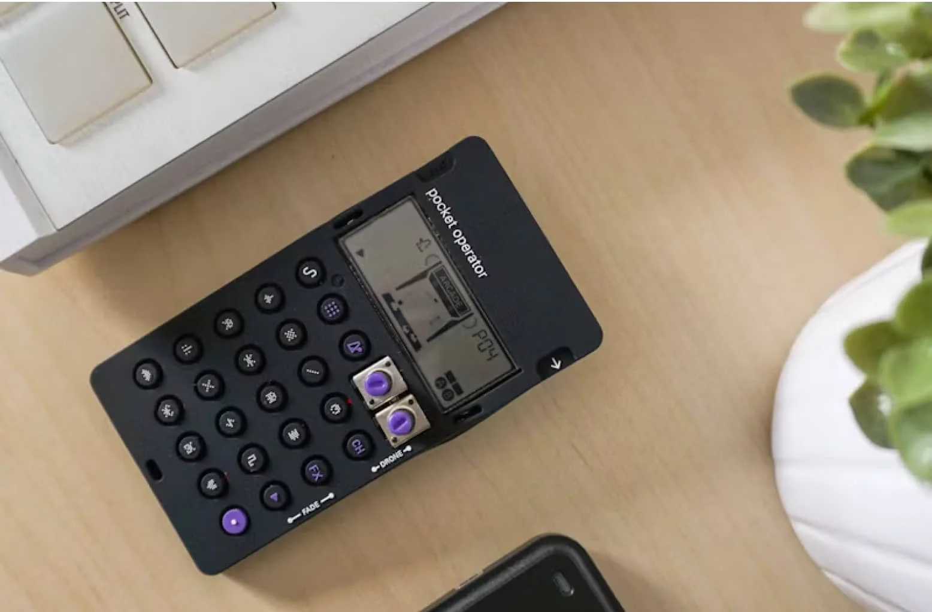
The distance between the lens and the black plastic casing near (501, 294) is 33.5 centimetres.
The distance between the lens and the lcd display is 33.6 centimetres.
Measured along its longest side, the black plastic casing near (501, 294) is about 11.7 centimetres.
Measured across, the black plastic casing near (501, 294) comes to 6.2 centimetres.
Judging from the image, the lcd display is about 5.0 centimetres long.
